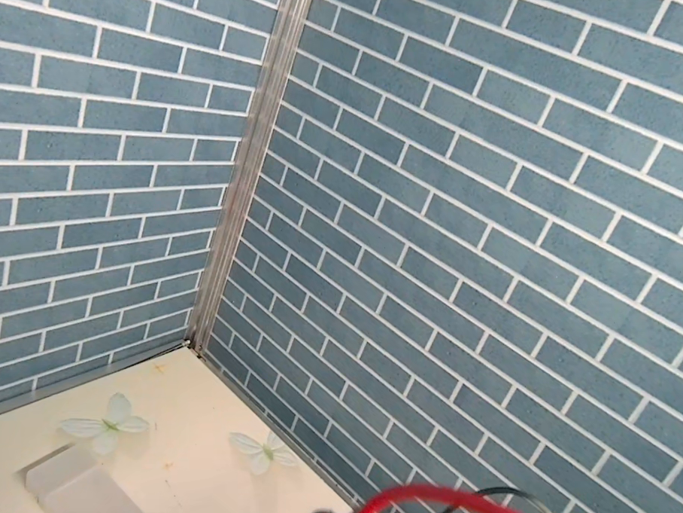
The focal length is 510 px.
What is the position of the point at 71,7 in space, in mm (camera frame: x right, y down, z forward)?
(-286, -246, 524)

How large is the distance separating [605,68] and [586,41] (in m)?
0.037

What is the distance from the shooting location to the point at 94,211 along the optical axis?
0.679m

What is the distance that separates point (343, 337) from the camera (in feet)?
2.645

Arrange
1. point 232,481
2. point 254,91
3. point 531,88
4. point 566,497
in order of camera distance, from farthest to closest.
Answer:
point 254,91, point 232,481, point 566,497, point 531,88

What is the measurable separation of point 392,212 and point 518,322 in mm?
219

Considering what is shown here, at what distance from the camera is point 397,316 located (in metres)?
0.748

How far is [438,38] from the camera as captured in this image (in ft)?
2.118

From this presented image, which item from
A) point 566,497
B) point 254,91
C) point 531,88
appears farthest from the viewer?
point 254,91

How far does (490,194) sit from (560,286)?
13.5cm

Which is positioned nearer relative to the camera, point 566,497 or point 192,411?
point 566,497

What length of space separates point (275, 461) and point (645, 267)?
57.3cm

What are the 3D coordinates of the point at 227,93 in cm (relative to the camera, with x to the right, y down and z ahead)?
(-17.3, -22.8, 75.2)

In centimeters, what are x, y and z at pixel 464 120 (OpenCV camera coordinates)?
(15.8, -16.3, 64.5)

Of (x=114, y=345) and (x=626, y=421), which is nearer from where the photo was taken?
(x=626, y=421)

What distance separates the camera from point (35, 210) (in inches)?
24.17

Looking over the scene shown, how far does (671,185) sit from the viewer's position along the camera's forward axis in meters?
0.536

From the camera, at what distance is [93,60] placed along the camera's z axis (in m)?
0.571

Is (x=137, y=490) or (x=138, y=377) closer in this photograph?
(x=137, y=490)

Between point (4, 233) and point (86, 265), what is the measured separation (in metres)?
0.129

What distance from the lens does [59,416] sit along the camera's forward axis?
717mm

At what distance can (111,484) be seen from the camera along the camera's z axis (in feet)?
2.118

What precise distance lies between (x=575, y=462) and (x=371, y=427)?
294 millimetres
